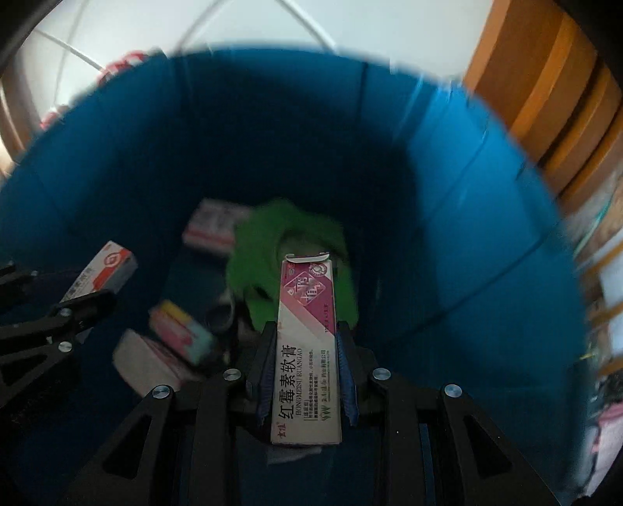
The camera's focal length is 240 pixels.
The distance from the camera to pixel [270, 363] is 0.09 m.
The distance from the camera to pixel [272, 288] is 0.29 m.
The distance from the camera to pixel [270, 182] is 0.38 m.
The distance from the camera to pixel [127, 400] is 0.22 m.
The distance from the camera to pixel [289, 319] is 0.12 m.
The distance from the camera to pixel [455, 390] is 0.06 m.
